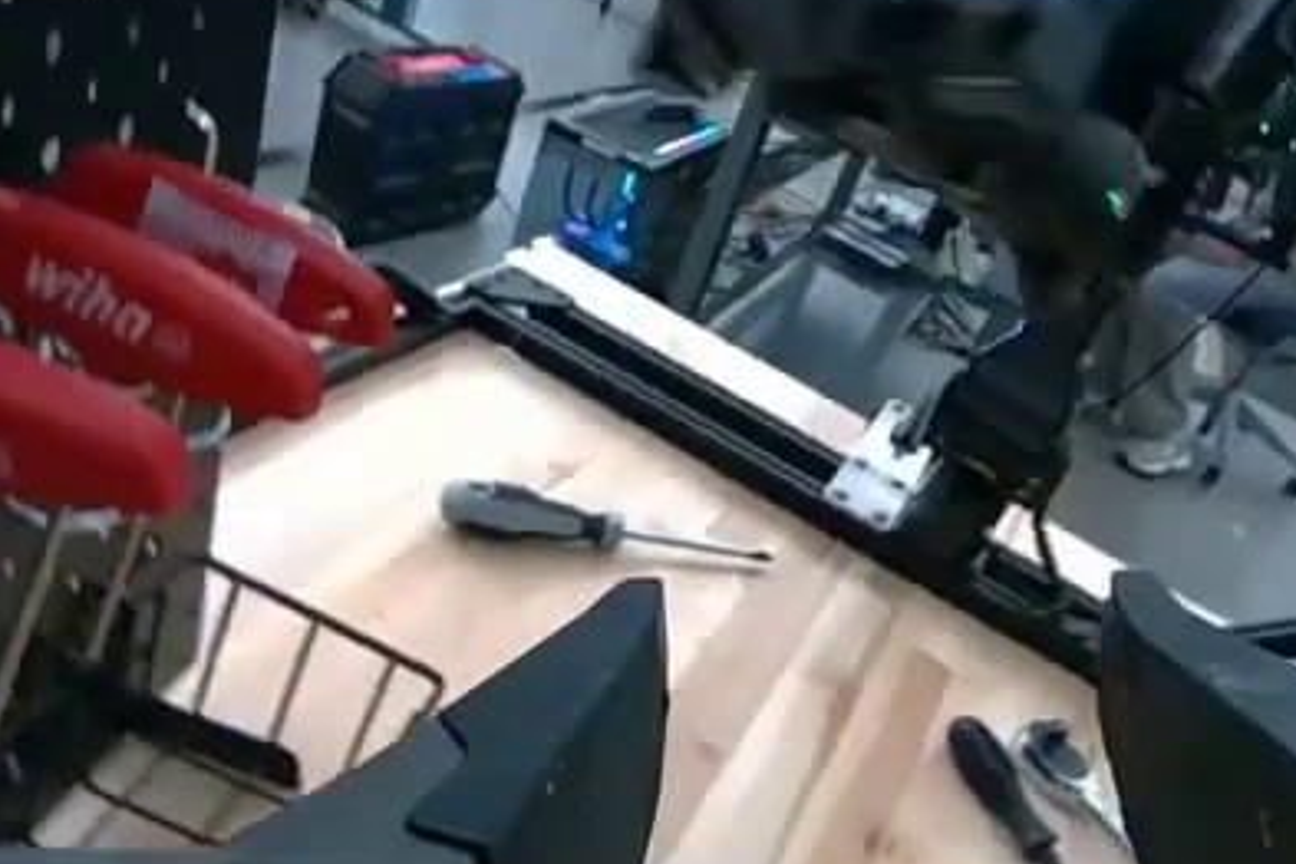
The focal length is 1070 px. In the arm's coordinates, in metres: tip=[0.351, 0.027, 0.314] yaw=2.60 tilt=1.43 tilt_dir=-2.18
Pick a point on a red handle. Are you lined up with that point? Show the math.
Red handle: pixel (150, 192)
Where the gripper would land if lowered straight down: below the image
Error right in the image: about -0.139 m
Error up in the image: about 0.139 m
Image right, in the arm's axes = (cos(yaw), sin(yaw)) = (cos(2.60), sin(2.60)) = (-0.857, 0.516)
Image up, in the arm's axes = (-sin(yaw), cos(yaw)) = (-0.516, -0.857)
Move = error right * image right + error up * image up = -0.139 * (-0.857, 0.516) + 0.139 * (-0.516, -0.857) = (0.047, -0.191) m
Goal = tip + move = (0.351, 0.027) + (0.047, -0.191) = (0.398, -0.164) m
Distance to move = sqrt(0.047^2 + (-0.191)^2) = 0.197 m
Lined up (within 0.02 m)? 0.197 >= 0.02, so no
